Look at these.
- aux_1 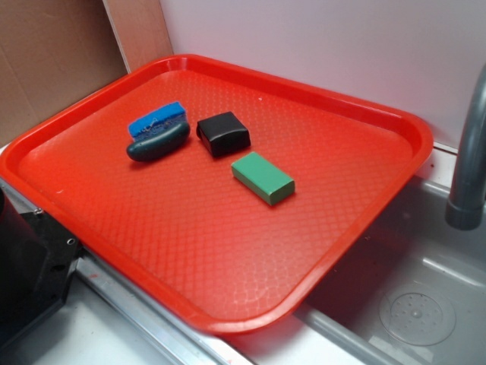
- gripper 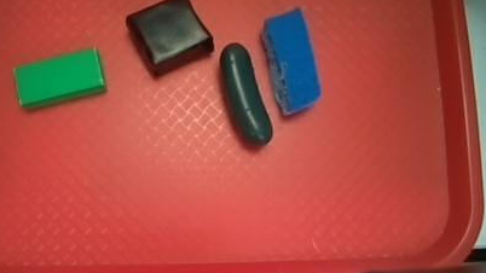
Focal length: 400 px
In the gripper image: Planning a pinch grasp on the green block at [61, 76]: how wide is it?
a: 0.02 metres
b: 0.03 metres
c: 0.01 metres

b

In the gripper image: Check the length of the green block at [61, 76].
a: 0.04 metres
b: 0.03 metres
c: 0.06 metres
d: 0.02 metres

c

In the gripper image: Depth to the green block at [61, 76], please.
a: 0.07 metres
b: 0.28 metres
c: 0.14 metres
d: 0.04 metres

b

